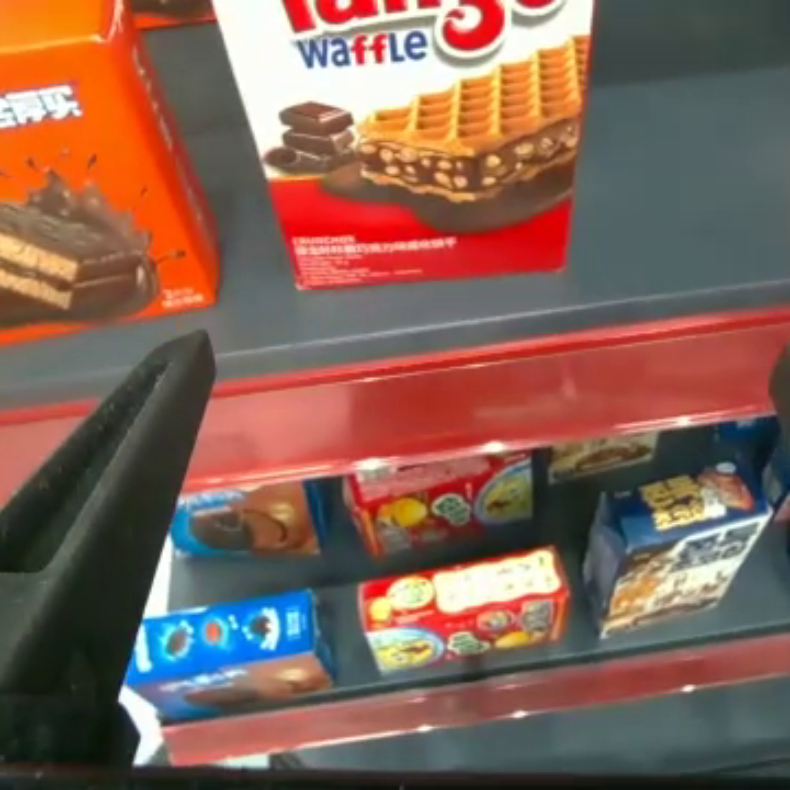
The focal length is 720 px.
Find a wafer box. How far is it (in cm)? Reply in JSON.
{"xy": [413, 95], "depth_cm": 19.8}
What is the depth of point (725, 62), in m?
0.326
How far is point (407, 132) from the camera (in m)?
0.208
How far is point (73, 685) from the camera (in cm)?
7.9
